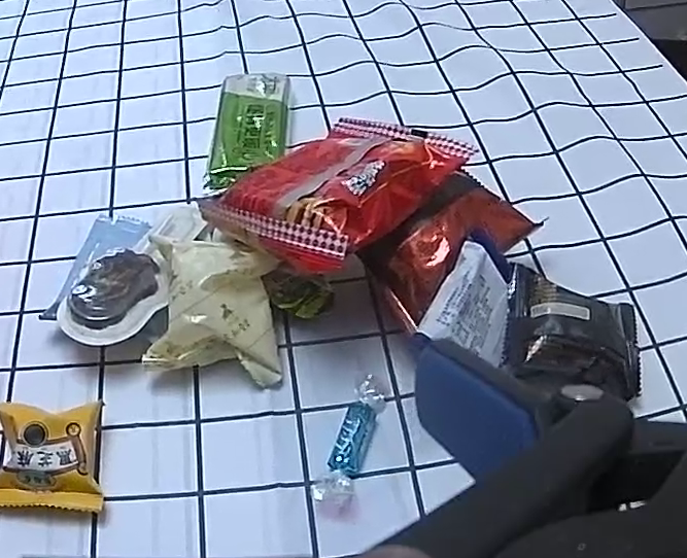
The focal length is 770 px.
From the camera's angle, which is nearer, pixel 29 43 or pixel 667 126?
pixel 667 126

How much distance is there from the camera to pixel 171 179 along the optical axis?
46.6 centimetres

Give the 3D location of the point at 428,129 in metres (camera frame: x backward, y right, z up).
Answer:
(-0.497, 0.058, 0.096)

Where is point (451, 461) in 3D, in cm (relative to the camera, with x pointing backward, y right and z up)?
(-34.4, 5.1, -8.4)

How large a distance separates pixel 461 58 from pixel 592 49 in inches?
4.37

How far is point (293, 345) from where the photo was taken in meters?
0.387

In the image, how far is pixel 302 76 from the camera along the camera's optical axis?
53.7cm

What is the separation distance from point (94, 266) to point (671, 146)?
37.7 centimetres

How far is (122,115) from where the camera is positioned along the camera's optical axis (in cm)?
51.1

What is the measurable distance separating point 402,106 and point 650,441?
1.449ft

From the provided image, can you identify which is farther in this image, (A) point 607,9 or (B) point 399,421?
(A) point 607,9

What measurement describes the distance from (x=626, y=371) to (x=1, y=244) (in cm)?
35.6

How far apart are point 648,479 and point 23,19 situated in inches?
25.76

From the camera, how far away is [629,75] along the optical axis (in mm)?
537

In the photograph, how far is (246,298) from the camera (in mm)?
366

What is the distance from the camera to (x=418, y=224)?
37.1cm

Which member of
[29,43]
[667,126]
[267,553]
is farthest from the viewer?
[29,43]

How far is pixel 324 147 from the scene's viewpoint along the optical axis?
1.279 ft

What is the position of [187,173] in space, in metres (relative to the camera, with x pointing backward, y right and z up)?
(-0.470, -0.097, 0.066)

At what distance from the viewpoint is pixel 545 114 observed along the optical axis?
19.65 inches

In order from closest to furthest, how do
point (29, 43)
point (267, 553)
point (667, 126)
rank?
point (267, 553), point (667, 126), point (29, 43)

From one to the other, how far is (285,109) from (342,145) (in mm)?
115

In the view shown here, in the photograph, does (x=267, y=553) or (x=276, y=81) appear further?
(x=276, y=81)
